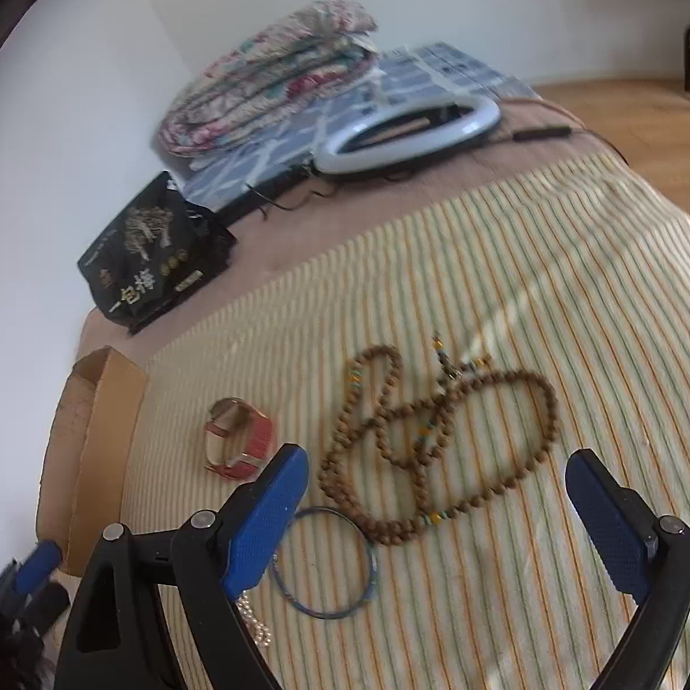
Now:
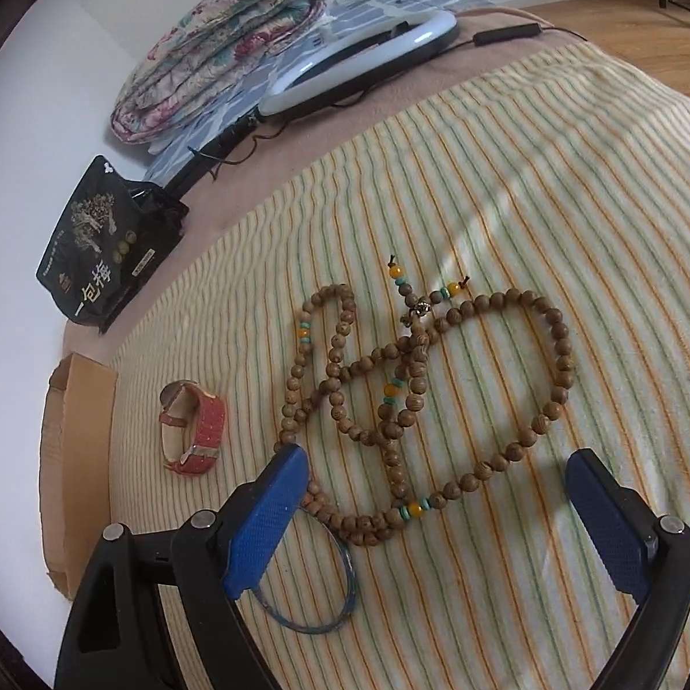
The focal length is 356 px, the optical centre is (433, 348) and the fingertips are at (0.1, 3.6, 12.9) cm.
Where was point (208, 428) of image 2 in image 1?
[258, 441]
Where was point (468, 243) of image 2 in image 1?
[492, 330]
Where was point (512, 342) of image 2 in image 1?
[517, 407]
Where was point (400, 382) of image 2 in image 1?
[431, 425]
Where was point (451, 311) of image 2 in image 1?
[476, 380]
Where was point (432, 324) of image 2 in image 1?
[460, 387]
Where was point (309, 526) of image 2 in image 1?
[340, 528]
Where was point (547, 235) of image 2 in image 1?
[552, 331]
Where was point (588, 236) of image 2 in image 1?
[582, 334]
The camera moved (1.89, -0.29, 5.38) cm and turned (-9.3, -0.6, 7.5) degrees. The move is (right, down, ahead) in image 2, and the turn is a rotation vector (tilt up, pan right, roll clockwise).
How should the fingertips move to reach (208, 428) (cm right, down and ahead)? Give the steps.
Same point in image 1: (258, 441)
Lens distortion: too large to triangulate
Estimated depth ≈ 16.8 cm
Right of the camera ≈ -12.7 cm
Down from the camera ≈ 4.5 cm
From the fingertips = (right, down, depth) - fingertips = (-12.7, 4.5, 16.8) - (0.1, 3.6, 12.9) = (-12.8, 0.9, 3.9) cm
Between the fingers? no
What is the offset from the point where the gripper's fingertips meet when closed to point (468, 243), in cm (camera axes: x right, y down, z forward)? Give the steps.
Same point in image 1: (492, 330)
Lens distortion: small
Corrected for the turn = (492, 330) rotated by (9.3, 0.6, -7.5) degrees = (490, 263)
Disparity in x = 490 - 468 = 22 px
Pixels from centre = 490 - 433 = 57 px
Depth = (focal length × move right - pixels from centre × move ahead) / disparity = (356 × 1.89 - 57 × 5.38) / 22 = (672.84 - 306.66) / 22 = 366.18 / 22 = 16.6 cm
Right of the camera ≈ 1.7 cm
Down from the camera ≈ -5.1 cm
From the fingertips = (right, down, depth) - fingertips = (1.7, -5.1, 16.6) - (0.1, 3.6, 12.9) = (1.6, -8.7, 3.7) cm
Between the fingers? no
